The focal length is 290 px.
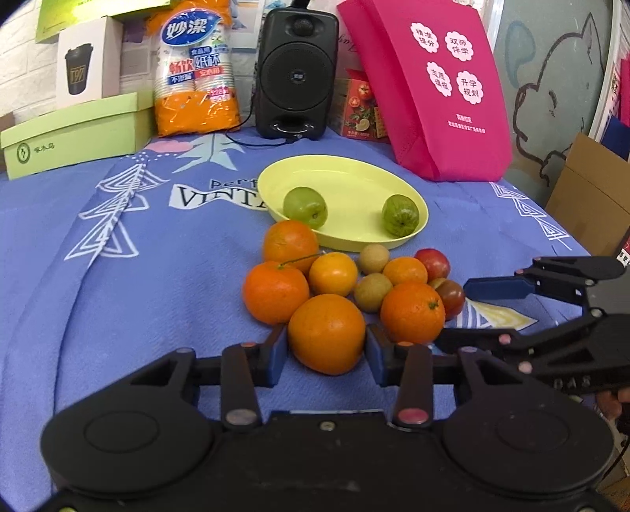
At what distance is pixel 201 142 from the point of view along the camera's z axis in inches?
16.51

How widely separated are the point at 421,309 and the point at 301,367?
0.077 m

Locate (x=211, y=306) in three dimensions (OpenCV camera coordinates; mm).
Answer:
(-77, 30, 191)

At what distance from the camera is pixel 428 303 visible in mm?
162

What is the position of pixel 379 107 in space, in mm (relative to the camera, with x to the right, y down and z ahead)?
(96, -266, 452)

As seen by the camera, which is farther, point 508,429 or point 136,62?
point 136,62

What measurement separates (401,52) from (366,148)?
188mm

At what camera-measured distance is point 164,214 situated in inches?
10.36

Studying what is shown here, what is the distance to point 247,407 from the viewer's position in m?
0.065

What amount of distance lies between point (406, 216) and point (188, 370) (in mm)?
248

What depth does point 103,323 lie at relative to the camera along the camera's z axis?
0.520 ft

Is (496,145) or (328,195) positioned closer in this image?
(328,195)

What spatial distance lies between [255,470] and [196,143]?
1.565 ft

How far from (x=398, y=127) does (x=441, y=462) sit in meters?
0.481

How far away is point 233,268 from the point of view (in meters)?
0.224

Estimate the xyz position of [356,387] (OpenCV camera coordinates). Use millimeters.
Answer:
(19, 71, 156)

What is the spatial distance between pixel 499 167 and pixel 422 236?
0.378 m

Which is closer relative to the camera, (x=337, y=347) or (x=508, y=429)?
(x=508, y=429)

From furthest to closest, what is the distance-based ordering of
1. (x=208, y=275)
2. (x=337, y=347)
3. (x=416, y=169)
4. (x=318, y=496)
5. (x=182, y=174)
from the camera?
(x=416, y=169)
(x=182, y=174)
(x=208, y=275)
(x=337, y=347)
(x=318, y=496)

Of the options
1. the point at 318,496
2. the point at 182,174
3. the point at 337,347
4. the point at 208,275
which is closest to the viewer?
the point at 318,496

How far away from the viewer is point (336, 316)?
0.139 meters

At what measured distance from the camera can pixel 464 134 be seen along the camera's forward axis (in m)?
0.458

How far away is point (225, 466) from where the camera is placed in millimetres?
44
